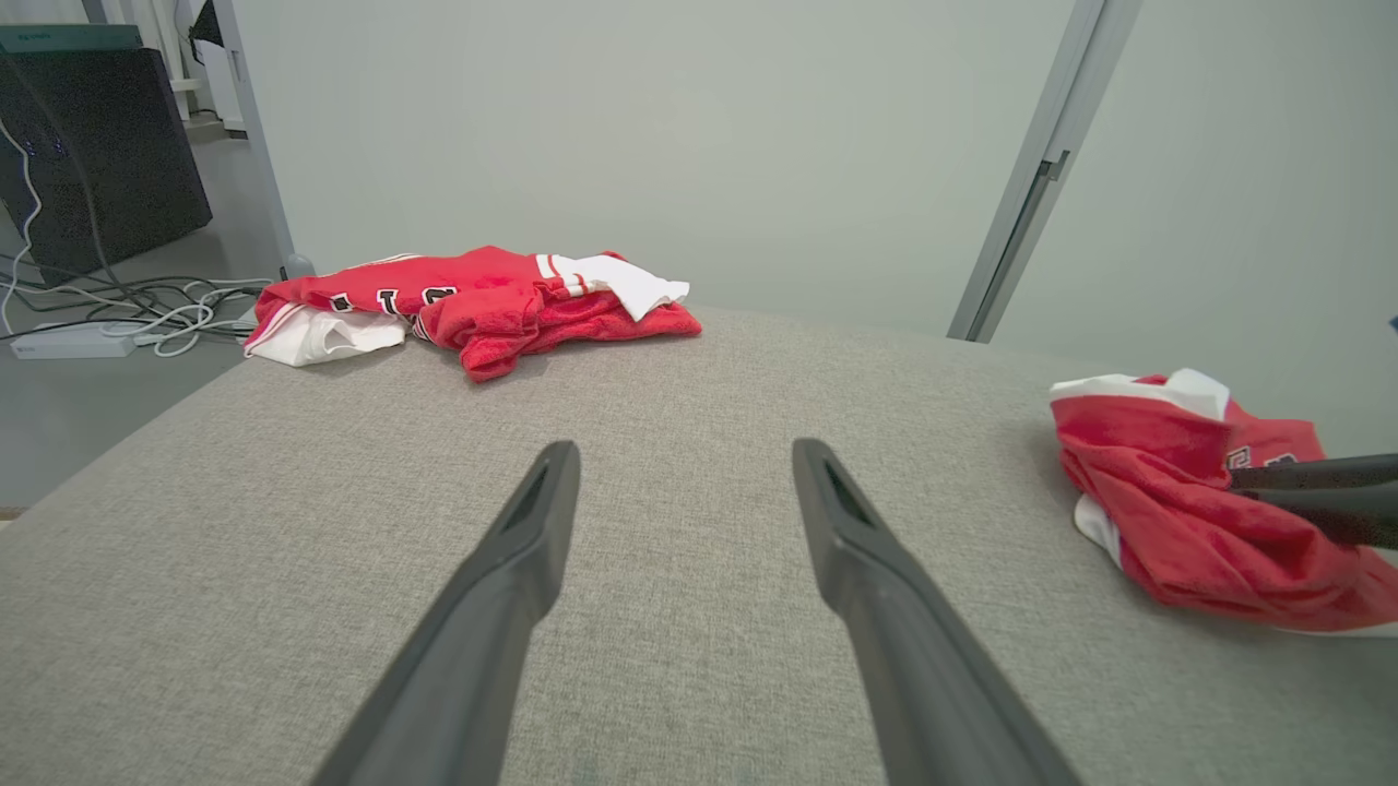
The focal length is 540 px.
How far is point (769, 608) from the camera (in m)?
0.207
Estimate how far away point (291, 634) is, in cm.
18.4
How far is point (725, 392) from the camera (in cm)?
33.0
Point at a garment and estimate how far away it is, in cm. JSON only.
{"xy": [497, 304], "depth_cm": 30.6}
